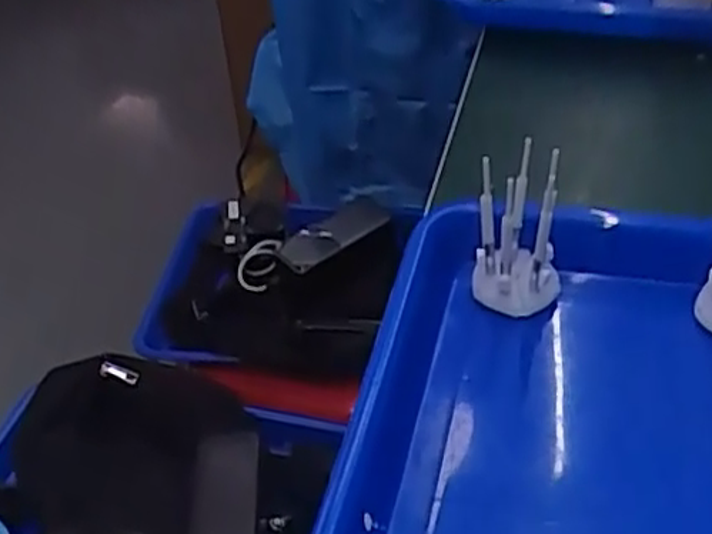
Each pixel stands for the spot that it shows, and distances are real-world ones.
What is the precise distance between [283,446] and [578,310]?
1.400 feet

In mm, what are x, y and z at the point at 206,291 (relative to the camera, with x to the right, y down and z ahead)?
(-153, 26, 921)

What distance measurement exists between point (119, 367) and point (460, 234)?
49.1cm

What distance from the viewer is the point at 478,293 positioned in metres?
0.41

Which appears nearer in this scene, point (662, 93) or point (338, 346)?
point (662, 93)

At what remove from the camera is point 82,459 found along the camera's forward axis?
2.456 ft

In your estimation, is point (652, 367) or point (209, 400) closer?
point (652, 367)

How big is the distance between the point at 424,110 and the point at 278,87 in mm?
188

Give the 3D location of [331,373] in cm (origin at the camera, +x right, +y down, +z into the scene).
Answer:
(-2.3, 10.2, 86.1)

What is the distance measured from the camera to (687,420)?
0.39m

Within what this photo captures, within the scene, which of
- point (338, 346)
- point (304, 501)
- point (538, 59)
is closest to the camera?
point (538, 59)

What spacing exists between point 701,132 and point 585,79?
10.9cm

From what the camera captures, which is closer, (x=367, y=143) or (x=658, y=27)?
(x=658, y=27)

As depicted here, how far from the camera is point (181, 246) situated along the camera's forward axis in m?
0.99

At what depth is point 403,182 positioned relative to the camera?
1.05m

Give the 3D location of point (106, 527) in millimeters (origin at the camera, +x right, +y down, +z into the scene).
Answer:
(-193, 201, 697)

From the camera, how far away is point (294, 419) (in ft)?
2.60

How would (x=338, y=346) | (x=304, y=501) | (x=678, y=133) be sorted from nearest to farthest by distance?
(x=678, y=133)
(x=304, y=501)
(x=338, y=346)

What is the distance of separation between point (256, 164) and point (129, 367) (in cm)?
78.5

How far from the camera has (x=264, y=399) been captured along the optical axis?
0.84 meters

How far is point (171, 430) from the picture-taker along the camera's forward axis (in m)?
0.77

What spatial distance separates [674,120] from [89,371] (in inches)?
21.81

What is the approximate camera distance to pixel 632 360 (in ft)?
1.29
